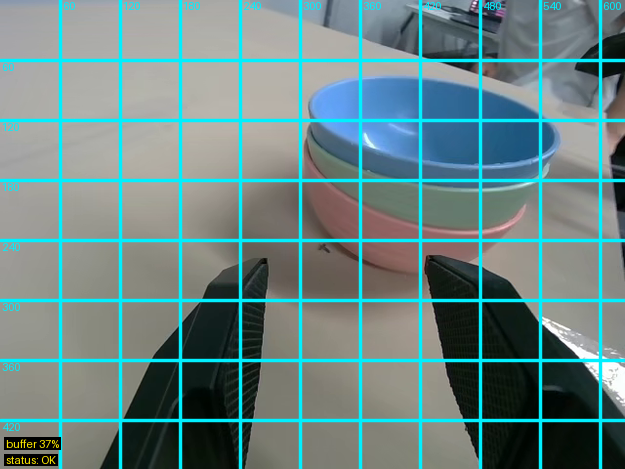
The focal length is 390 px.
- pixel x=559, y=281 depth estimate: 10 inches.
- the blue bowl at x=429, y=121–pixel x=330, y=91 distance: 3 inches.
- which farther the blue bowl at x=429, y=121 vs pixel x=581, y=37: Pixel x=581, y=37.
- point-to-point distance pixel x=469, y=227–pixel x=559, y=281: 5 inches.
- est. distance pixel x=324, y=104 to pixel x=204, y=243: 4 inches.
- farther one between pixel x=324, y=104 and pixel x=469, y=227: Pixel x=324, y=104.
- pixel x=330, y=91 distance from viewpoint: 9 inches.
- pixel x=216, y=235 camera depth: 9 inches.
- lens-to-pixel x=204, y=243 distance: 9 inches.
